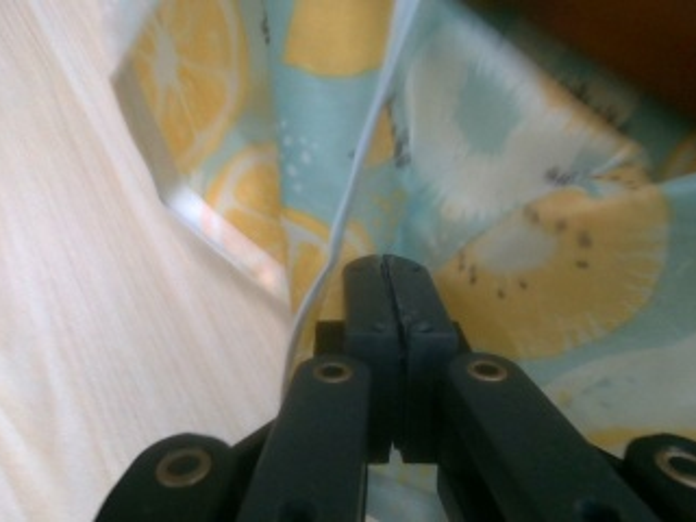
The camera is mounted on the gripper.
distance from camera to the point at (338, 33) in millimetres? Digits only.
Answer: 123
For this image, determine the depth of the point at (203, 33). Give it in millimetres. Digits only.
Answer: 116
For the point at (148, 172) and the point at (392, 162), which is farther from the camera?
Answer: point at (148, 172)
